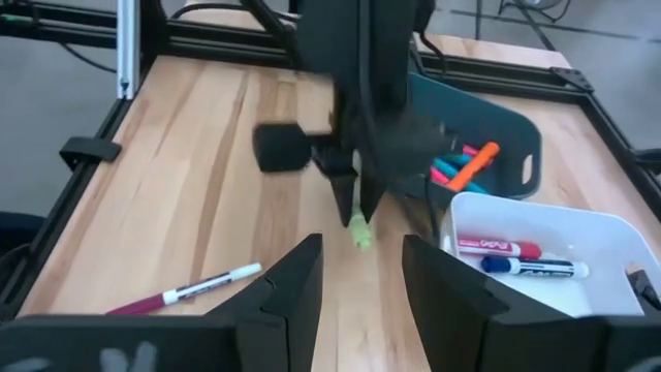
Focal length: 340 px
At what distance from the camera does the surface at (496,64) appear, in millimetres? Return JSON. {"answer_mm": 604}
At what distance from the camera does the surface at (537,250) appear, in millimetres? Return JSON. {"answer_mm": 368}
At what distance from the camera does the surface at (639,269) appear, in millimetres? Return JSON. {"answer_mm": 322}
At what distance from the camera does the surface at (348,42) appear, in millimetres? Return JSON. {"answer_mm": 175}
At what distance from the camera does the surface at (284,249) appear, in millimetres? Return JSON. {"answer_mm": 350}
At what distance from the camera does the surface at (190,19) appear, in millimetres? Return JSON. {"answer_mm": 566}
